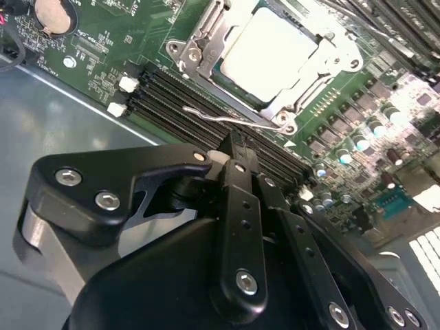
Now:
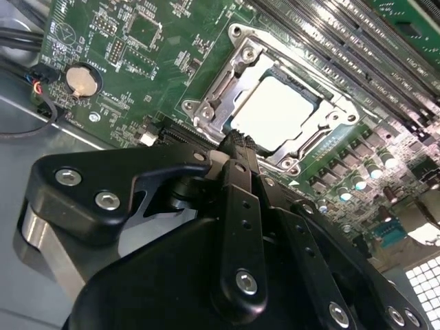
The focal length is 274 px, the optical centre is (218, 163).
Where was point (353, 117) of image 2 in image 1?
[356, 62]
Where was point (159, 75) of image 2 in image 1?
[140, 9]
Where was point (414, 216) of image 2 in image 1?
[421, 183]
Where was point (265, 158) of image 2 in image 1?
[258, 112]
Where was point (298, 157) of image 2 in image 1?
[294, 110]
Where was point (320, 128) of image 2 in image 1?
[319, 75]
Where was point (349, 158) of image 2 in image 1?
[351, 112]
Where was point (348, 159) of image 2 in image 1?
[350, 113]
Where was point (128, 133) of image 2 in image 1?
[108, 82]
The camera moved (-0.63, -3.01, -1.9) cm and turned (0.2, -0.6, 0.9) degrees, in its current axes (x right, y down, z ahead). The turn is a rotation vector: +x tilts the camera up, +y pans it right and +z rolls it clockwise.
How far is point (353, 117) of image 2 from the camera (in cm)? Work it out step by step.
Match in image 1: (356, 62)
Lens distortion: small
Corrected for the turn = (356, 62) rotated by (-0.2, 0.6, -0.9) degrees = (358, 60)
Disparity in y = 60 - 117 = -57 px
Pixels from centre = 60 - 163 = -103 px
Depth = (focal length * move down - pixels from centre * move ahead) / disparity = (274 * (-3.01) - (-103) * (-1.9)) / (-57) = (-824.74 - 195.7) / (-57) = -1020.44 / (-57) = 17.9 cm
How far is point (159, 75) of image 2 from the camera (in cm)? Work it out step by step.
Match in image 1: (140, 9)
Lens distortion: small
Corrected for the turn = (140, 9) rotated by (-0.2, 0.6, -0.9) degrees = (141, 12)
Disparity in y = 12 - 75 = -63 px
Pixels from centre = 12 - 163 = -151 px
Depth = (focal length * move down - pixels from centre * move ahead) / disparity = (274 * (-3.01) - (-151) * (-1.9)) / (-63) = (-824.74 - 286.9) / (-63) = -1111.64 / (-63) = 17.6 cm
